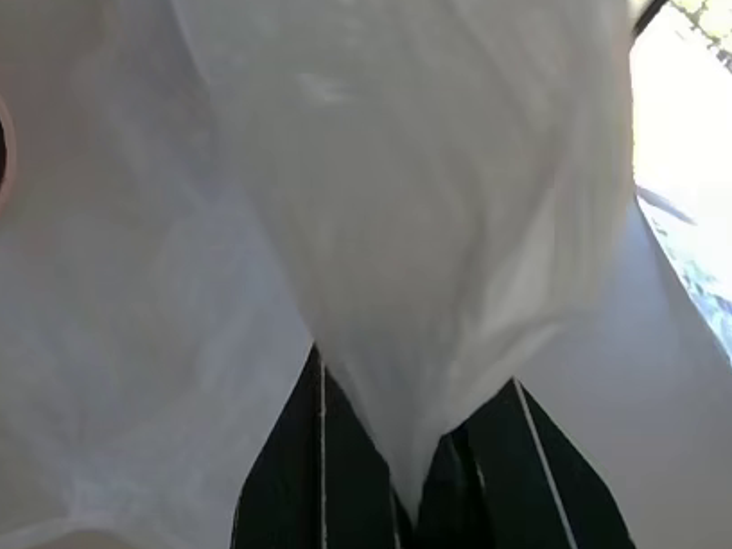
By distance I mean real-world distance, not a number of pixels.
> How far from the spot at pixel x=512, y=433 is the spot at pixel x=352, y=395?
approx. 0.6 inches
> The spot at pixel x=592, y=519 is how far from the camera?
approx. 2.6 inches
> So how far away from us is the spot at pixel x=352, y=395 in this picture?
approx. 2.8 inches
